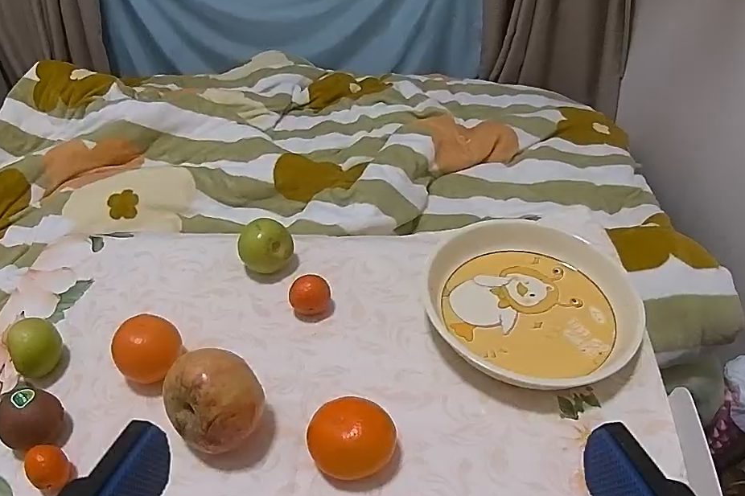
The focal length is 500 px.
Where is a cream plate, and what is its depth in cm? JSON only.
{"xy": [536, 302], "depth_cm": 43.6}
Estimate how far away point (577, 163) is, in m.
0.973
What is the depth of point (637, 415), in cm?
34.6
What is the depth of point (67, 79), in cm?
101.7
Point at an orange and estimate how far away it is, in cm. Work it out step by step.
Location: (351, 438)
Endpoints: (309, 451), (395, 426)
Apparent span = √((395 − 309)² + (451 − 426)²) = 90 px
True span ≈ 5.9 cm
Distance from the camera = focal length × true span / apparent span = 500 × 5.9 / 90 = 32.8 cm
